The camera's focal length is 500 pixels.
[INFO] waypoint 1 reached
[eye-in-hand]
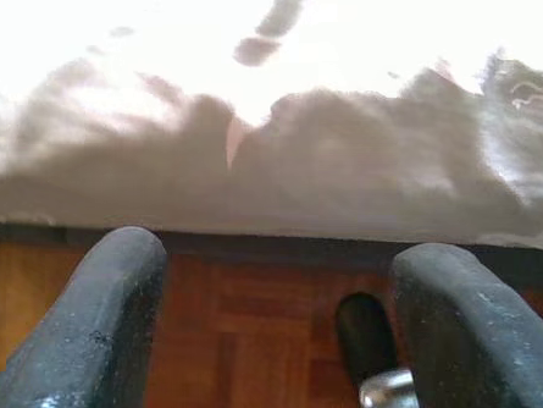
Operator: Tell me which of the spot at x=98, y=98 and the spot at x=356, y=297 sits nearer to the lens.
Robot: The spot at x=98, y=98
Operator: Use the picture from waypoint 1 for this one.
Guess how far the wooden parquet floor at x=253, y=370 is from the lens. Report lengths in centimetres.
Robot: ~70.3 cm
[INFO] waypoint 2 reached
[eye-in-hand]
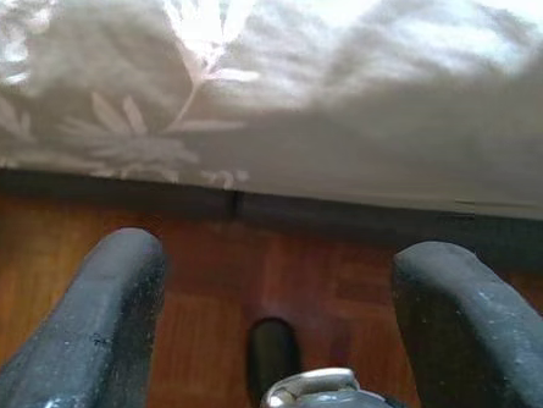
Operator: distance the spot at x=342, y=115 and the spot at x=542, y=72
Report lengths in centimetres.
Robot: ~9.6 cm
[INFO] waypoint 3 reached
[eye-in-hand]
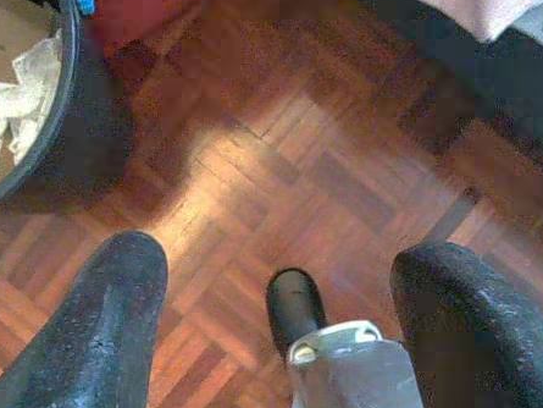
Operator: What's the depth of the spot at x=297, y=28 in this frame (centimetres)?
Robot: ~66.4 cm
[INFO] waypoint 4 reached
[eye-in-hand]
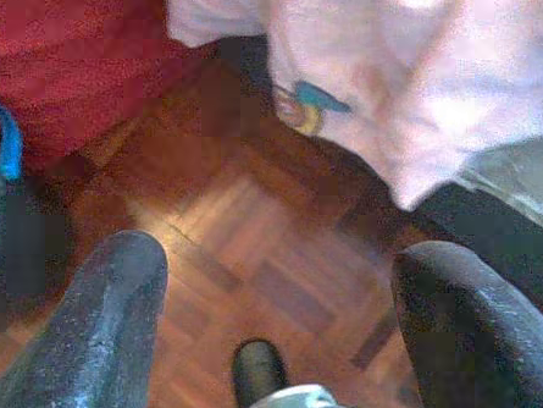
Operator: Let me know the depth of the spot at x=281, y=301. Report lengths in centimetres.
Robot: ~64.6 cm
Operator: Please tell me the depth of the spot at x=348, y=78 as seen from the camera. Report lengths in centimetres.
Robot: ~37.1 cm
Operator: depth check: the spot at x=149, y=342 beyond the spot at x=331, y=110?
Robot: No
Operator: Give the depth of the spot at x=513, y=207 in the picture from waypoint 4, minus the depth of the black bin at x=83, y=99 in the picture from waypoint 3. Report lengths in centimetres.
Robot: 6.5 cm
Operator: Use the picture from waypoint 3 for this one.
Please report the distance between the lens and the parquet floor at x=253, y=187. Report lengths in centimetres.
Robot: ~65.7 cm
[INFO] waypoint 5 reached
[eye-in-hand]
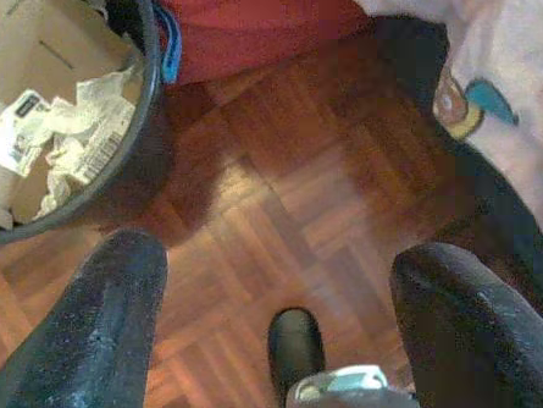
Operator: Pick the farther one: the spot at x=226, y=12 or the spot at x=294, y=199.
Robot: The spot at x=294, y=199
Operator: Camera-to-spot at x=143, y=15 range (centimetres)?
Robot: ~37.7 cm
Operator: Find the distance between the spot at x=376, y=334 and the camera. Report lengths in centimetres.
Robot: ~64.5 cm
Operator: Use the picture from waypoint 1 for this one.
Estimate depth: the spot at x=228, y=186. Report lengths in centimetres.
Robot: ~30.0 cm
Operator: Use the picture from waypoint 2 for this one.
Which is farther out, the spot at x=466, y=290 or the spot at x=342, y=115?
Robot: The spot at x=342, y=115
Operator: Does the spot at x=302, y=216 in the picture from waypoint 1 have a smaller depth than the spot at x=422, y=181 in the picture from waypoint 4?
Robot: Yes
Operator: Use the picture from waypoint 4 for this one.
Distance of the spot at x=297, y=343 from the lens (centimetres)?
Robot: ~64.2 cm
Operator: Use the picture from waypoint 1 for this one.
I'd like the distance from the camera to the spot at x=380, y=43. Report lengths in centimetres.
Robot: ~25.0 cm
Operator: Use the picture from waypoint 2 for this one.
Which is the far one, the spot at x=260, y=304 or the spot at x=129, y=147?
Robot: The spot at x=260, y=304
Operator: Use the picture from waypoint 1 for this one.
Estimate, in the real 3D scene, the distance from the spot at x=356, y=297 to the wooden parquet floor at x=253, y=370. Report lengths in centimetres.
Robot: ~18.4 cm
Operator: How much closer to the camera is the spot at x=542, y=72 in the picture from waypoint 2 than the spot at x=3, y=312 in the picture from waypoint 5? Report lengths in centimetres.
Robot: 39.5 cm
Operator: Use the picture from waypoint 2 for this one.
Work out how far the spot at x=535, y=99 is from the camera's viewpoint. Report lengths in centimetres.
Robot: ~25.2 cm
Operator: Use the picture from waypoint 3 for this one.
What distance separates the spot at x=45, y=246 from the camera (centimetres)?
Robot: ~65.3 cm
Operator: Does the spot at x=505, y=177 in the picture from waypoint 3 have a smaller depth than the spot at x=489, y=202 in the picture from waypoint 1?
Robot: No
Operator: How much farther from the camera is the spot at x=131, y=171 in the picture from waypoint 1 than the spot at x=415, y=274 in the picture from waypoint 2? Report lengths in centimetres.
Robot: 19.2 cm
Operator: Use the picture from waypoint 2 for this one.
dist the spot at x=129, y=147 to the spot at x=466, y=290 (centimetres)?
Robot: ~24.8 cm
